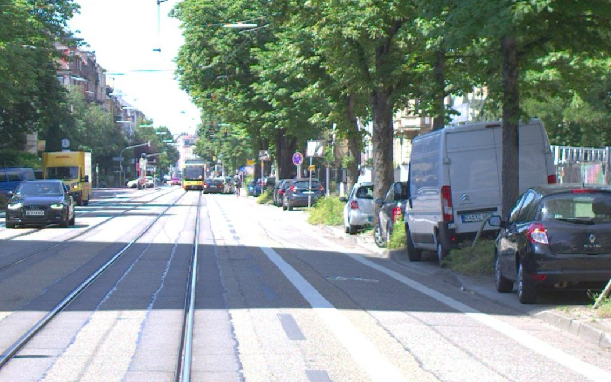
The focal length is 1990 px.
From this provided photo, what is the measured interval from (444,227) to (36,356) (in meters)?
20.6

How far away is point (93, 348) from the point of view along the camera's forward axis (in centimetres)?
1700

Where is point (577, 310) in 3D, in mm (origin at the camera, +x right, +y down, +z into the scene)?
(3069, 1335, 22594)

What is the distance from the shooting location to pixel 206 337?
18.5 meters

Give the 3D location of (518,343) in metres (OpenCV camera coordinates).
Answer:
(2.03, 1.45, 18.99)

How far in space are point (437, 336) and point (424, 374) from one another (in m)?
3.93

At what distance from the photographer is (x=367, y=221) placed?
55153mm

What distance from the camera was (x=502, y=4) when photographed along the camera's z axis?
29772 mm

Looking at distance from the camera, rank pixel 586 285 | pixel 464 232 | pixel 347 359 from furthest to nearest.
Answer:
pixel 464 232 → pixel 586 285 → pixel 347 359

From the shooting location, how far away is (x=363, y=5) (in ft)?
140

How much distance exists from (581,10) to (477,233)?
5.69 meters

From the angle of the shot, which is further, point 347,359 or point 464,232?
point 464,232

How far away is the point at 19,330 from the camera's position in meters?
18.8

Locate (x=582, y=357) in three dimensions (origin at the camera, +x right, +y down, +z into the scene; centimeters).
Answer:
(246, 147, 1779)

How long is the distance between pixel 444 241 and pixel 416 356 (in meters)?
19.4

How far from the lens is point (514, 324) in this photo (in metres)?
21.6

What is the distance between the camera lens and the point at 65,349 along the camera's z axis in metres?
16.9

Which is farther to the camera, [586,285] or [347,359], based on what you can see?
[586,285]

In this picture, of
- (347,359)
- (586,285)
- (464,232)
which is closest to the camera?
(347,359)

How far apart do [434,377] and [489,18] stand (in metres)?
14.9

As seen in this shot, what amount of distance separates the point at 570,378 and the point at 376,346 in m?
2.48

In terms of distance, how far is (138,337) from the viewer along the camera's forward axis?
18109 mm

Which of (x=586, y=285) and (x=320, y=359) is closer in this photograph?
(x=320, y=359)
